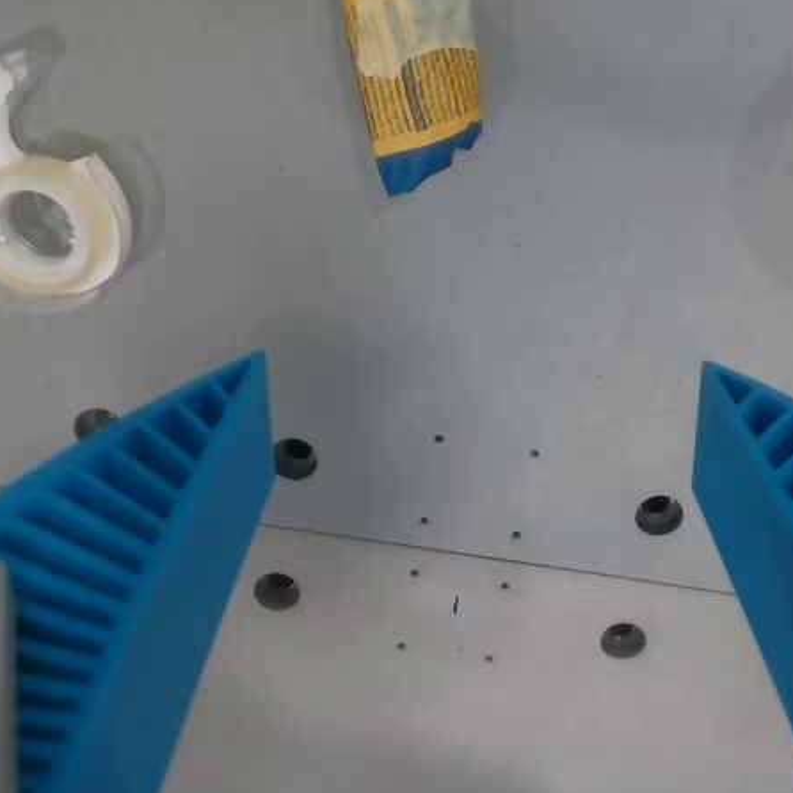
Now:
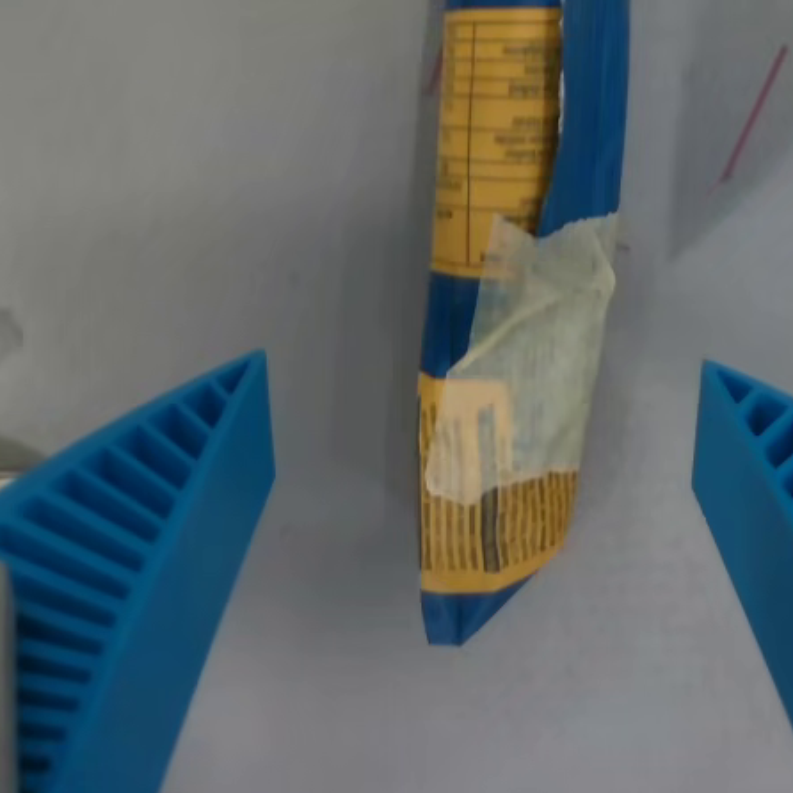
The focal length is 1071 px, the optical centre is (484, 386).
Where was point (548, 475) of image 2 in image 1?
[449, 50]
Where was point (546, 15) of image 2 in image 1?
out of view
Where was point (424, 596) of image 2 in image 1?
[379, 162]
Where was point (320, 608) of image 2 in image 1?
[322, 230]
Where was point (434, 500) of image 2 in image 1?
[369, 81]
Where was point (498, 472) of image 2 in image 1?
[408, 46]
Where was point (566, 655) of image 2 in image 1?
[513, 234]
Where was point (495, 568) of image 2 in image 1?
[423, 126]
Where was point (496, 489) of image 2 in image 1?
[410, 61]
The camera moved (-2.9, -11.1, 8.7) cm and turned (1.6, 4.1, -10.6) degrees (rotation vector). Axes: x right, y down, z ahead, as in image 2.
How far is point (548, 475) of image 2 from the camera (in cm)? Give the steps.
Same point in image 1: (449, 50)
Lens distortion: small
With the camera's turn undone = (449, 50) rotated by (-1.6, -4.1, 10.6) degrees = (433, 74)
Parallax in y = 74 − 475 = -401 px
Pixels from centre = 74 − 386 = -312 px
Depth = (focal length × move down − pixels from centre × move ahead) / parallax = (1071 × (-11.1) − (-312) × 8.7) / (-401) = (-11888.1 − (-2714.4)) / (-401) = -9173.7 / (-401) = 22.9 cm
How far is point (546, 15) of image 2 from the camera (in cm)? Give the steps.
Same point in image 1: out of view, so can't triangulate
Estimated depth ≈ 18.9 cm
